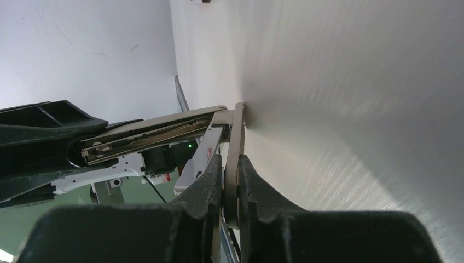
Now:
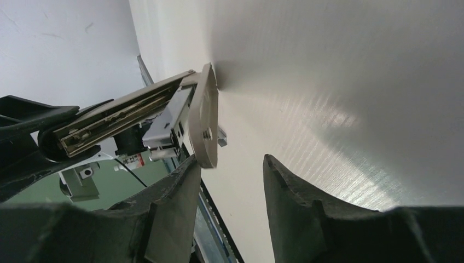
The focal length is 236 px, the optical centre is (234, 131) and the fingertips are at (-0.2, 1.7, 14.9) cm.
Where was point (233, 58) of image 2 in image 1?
[263, 101]
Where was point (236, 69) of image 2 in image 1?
[265, 113]
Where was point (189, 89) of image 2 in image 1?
[220, 128]
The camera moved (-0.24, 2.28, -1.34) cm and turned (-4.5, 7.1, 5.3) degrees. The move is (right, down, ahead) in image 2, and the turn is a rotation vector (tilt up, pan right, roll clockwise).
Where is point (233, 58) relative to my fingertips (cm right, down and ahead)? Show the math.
In image 1: (263, 101)
Lens distortion: small
Corrected for the turn = (263, 101) rotated by (4.5, -7.1, -5.3) degrees = (230, 81)
Shift in y = 81 - 58 = 23 px
Pixels from centre = 81 - 131 = -50 px
Depth = (focal length * move down - pixels from centre * move ahead) / shift = (236 * 2.28 - (-50) * (-1.34)) / 23 = (538.08 - 67) / 23 = 471.08 / 23 = 20.5 cm
Right of the camera = (x - centre x) * depth / focal length = (233 - 234) * 20.5 / 236 = -0.1 cm
Down from the camera = (y - centre y) * depth / focal length = (58 - 131) * 20.5 / 236 = -6.3 cm
Offset = (right, down, depth) - fingertips = (-0.1, -6.3, 20.5) - (-0.2, 1.7, 14.9) = (0.1, -8.0, 5.6) cm
If I closed now, would that point be between the fingertips? no
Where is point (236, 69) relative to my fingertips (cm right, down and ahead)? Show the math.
In image 1: (265, 113)
Lens distortion: small
Corrected for the turn = (265, 113) rotated by (4.5, -7.1, -5.3) degrees = (233, 93)
Shift in y = 93 - 69 = 24 px
Pixels from centre = 93 - 131 = -38 px
Depth = (focal length * move down - pixels from centre * move ahead) / shift = (236 * 2.28 - (-38) * (-1.34)) / 24 = (538.08 - 50.92) / 24 = 487.16 / 24 = 20.3 cm
Right of the camera = (x - centre x) * depth / focal length = (236 - 234) * 20.3 / 236 = 0.2 cm
Down from the camera = (y - centre y) * depth / focal length = (69 - 131) * 20.3 / 236 = -5.3 cm
Offset = (right, down, depth) - fingertips = (0.2, -5.3, 20.3) - (-0.2, 1.7, 14.9) = (0.4, -7.0, 5.4) cm
If I closed now, would that point be between the fingertips? no
